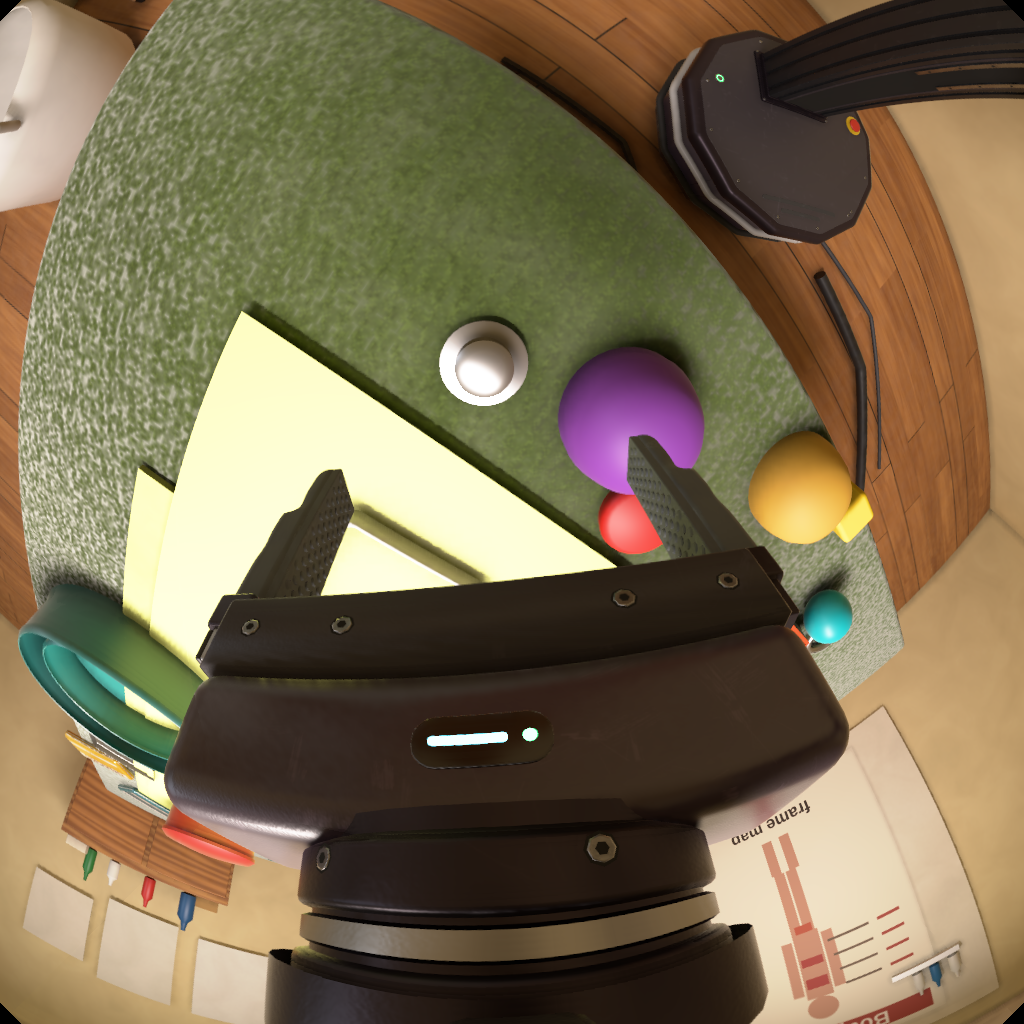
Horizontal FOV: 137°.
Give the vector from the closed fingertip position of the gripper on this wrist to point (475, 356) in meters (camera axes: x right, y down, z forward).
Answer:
(-0.012, -0.076, 0.076)

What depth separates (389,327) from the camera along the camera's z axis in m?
0.245

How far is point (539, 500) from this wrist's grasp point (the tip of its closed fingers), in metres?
0.165

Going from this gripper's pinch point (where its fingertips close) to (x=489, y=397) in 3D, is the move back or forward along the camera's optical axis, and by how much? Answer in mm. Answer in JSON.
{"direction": "forward", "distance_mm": 107}

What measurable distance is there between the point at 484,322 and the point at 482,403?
0.054 meters

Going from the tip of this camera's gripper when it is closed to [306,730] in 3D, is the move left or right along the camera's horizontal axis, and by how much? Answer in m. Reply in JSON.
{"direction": "left", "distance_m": 0.020}

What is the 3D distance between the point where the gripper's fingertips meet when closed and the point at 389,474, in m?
0.148

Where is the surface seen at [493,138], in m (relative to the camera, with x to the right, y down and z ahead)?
(-0.011, -0.219, 0.184)

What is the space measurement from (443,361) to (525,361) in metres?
0.052

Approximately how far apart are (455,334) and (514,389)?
0.052 meters

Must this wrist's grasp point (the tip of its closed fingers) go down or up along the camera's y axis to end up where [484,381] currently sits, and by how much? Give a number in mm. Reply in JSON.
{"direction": "up", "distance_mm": 63}

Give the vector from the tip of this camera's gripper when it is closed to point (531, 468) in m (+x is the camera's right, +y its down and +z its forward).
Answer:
(0.024, -0.017, 0.146)

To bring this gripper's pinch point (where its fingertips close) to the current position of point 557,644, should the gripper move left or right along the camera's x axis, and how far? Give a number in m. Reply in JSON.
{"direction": "right", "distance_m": 0.017}

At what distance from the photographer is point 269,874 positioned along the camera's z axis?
188.7 cm

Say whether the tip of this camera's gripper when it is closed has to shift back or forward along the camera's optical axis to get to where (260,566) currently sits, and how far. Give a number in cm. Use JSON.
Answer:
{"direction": "back", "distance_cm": 5.6}

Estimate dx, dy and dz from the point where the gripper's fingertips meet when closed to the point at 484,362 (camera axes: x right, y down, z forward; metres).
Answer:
(-0.006, -0.073, 0.079)

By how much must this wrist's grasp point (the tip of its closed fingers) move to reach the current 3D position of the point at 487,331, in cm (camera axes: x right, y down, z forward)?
(-0.5, -9.6, 8.3)

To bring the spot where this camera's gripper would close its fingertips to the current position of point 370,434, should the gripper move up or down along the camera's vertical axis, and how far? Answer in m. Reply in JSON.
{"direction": "up", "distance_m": 0.037}

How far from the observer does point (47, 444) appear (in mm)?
243

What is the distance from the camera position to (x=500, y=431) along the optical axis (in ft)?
0.957
